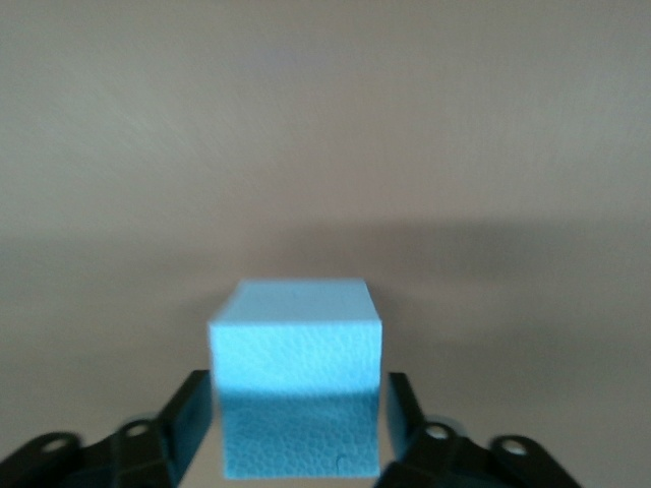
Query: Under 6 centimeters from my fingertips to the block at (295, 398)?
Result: Yes.
